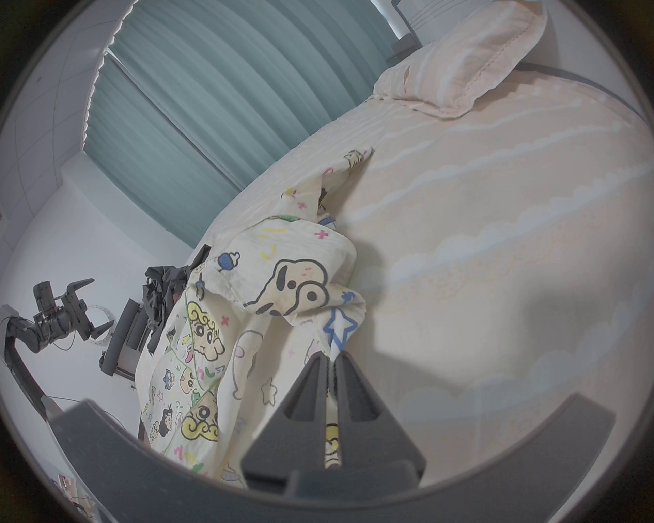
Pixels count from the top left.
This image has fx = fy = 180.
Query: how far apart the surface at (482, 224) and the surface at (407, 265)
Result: 0.055 m
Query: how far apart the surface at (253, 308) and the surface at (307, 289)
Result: 0.032 m
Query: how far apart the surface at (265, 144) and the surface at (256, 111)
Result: 0.274 m
